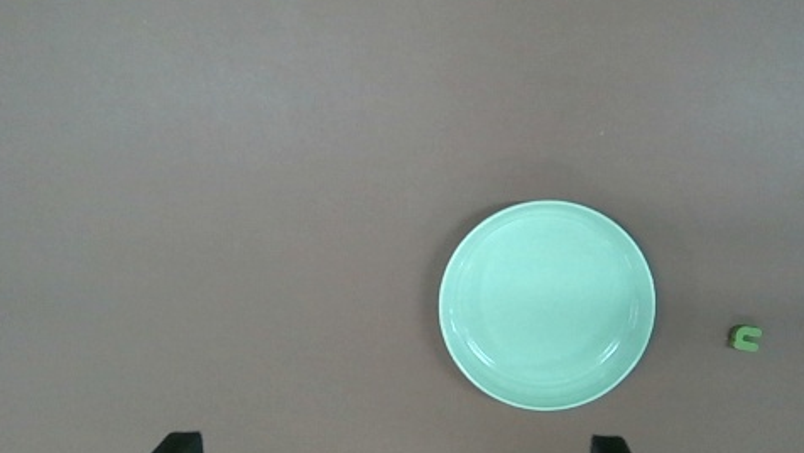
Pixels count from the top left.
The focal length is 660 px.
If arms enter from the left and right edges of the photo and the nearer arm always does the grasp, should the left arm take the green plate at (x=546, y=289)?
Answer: no
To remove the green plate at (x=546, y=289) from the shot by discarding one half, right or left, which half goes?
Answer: right
